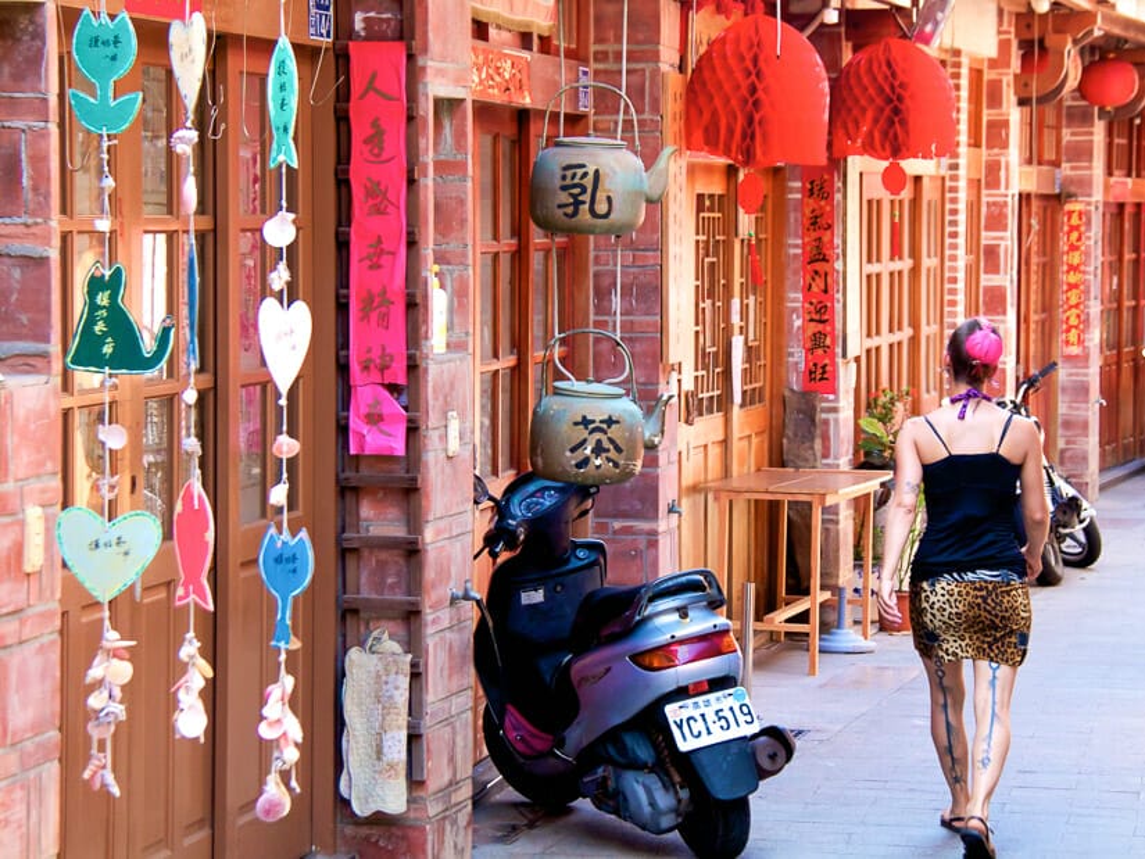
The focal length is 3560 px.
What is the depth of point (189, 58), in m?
7.667
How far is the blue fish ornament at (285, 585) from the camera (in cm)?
845.6
